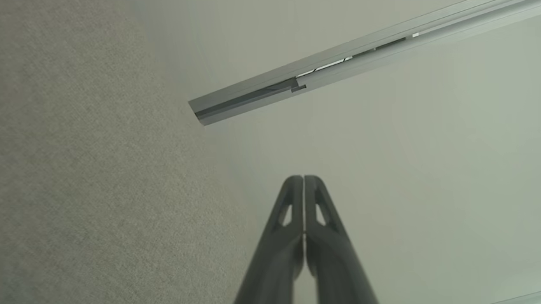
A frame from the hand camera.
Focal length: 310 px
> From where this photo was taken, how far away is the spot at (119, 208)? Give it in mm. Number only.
231
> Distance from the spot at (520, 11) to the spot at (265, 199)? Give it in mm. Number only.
734
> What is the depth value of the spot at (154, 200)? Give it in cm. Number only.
27.1
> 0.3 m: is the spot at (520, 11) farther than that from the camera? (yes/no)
Yes
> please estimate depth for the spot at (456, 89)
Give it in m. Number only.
0.682
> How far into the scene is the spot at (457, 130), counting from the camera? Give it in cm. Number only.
72.6
